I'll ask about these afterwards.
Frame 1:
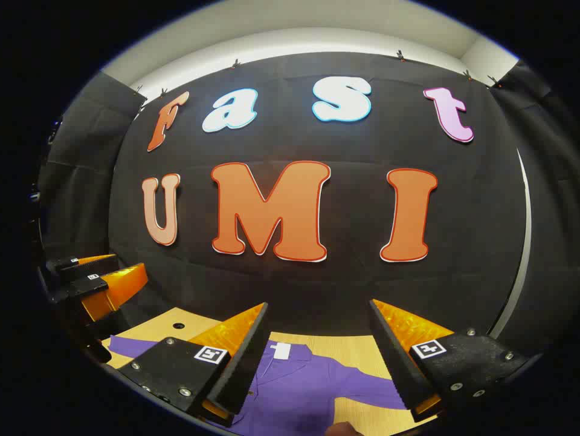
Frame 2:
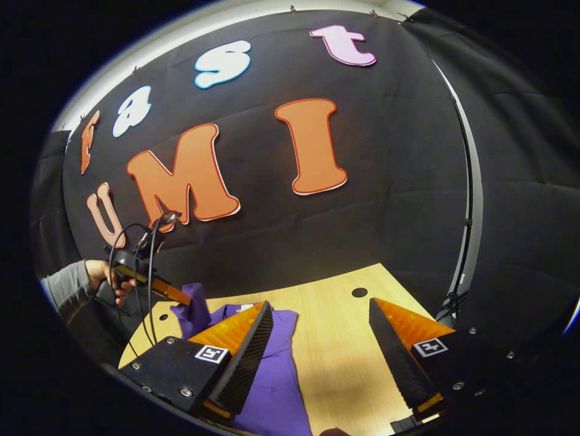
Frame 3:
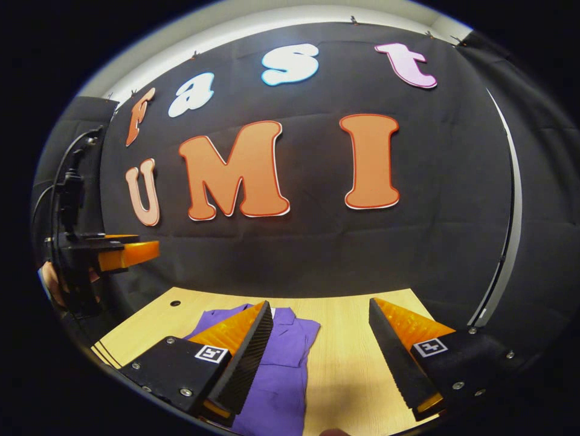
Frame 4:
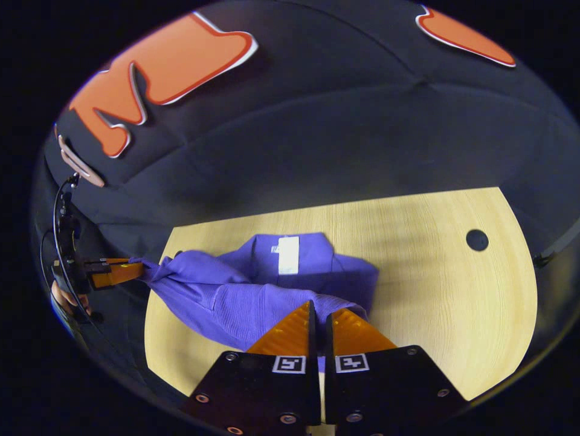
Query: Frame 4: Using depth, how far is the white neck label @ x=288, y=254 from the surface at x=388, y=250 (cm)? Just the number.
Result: 20.7
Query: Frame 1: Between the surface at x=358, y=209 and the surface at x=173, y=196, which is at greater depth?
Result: surface at x=173, y=196
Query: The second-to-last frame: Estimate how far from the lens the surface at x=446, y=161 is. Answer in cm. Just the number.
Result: 42.0
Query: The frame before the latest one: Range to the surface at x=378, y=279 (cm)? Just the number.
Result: 61.2
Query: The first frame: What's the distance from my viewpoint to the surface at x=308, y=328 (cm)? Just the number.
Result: 60.6
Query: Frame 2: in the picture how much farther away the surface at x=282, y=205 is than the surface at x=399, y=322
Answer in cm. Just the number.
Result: 46.8
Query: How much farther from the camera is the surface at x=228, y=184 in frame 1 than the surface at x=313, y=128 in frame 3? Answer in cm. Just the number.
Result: 7.4
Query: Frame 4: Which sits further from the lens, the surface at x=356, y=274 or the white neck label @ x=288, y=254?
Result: white neck label @ x=288, y=254
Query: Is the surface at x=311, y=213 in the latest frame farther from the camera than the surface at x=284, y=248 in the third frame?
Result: No.
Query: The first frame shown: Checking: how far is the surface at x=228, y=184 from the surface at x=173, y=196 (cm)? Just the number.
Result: 24.4
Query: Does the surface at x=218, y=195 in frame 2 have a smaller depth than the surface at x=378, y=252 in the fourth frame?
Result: No.
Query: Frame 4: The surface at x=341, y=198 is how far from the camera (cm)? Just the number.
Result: 41.8
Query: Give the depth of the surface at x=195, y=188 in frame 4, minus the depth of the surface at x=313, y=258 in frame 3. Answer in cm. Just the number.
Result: -22.7
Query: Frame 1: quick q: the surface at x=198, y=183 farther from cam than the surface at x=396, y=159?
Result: Yes.
